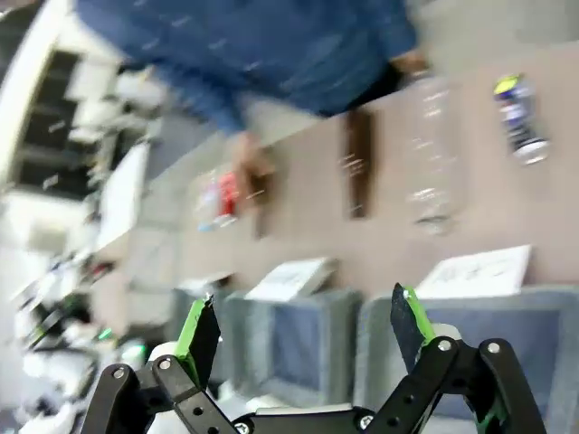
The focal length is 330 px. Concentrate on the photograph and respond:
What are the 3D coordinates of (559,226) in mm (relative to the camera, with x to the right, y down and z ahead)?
(339, 4, 312)

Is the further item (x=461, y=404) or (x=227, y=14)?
(x=227, y=14)

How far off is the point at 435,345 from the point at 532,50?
149.1 centimetres

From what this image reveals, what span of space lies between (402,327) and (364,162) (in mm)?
439

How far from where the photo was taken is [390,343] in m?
0.437

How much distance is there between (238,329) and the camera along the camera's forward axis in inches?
26.32

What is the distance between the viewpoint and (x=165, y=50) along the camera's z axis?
1.764 feet

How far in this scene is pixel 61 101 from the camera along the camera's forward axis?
397.9cm

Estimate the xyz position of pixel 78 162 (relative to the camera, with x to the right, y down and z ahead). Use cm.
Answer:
(-337.1, -97.8, 441.3)

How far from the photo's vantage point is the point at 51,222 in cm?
440.7

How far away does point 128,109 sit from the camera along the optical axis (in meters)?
4.282

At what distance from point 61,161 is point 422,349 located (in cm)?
562.2

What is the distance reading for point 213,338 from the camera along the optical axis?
0.449 feet

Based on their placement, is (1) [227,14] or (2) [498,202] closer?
(2) [498,202]

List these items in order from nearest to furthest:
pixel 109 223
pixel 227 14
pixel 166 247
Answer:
pixel 227 14 < pixel 109 223 < pixel 166 247

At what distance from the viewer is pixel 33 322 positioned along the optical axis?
0.559 m

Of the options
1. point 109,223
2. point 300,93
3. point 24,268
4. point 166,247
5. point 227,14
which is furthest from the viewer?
point 24,268

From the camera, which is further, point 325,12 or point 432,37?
point 432,37

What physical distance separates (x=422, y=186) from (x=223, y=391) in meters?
0.784

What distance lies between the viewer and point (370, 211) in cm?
54.9

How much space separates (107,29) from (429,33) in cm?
151.4

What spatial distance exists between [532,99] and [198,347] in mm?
490

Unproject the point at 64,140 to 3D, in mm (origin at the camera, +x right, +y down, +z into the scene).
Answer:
(-3537, -1306, 4188)
